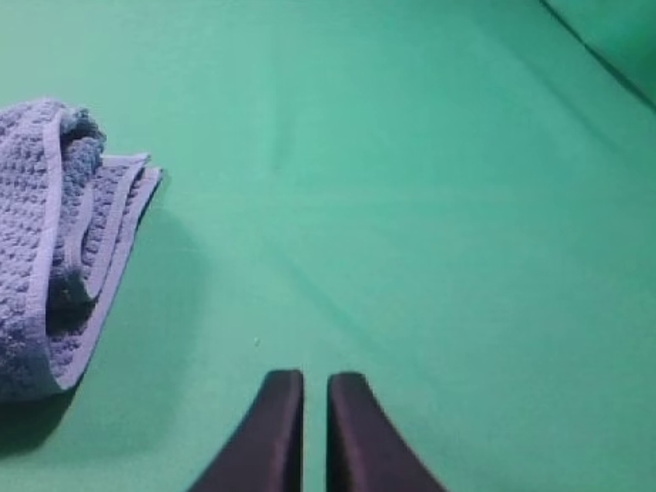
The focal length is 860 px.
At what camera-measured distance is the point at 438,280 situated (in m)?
0.379

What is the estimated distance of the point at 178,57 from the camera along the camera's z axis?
0.572m

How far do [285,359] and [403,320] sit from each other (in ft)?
0.176

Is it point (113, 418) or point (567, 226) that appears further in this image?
point (567, 226)

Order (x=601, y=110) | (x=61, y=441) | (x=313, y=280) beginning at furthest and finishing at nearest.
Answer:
(x=601, y=110) > (x=313, y=280) > (x=61, y=441)

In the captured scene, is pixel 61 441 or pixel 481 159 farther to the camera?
pixel 481 159

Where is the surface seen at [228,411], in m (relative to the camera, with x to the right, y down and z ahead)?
(-0.036, 0.060, 0.311)

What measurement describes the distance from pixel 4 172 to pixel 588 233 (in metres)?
0.264

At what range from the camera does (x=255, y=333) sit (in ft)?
1.148

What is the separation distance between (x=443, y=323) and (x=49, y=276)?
15.8cm

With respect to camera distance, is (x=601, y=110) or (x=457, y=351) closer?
(x=457, y=351)

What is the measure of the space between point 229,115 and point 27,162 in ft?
0.515

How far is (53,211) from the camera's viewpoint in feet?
1.068

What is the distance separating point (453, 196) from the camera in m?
0.434

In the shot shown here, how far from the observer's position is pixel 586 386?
1.057 ft

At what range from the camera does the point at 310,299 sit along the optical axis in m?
0.369

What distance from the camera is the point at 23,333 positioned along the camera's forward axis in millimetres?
263

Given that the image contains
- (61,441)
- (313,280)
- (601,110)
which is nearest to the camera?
(61,441)

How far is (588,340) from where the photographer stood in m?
0.344

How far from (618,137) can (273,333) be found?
24.0 centimetres

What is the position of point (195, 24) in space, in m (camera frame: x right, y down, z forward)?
(-0.095, -0.159, 0.622)

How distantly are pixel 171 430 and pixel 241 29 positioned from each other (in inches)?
14.68

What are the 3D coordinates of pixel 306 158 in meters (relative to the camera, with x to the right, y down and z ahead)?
(-0.011, -0.047, 0.462)
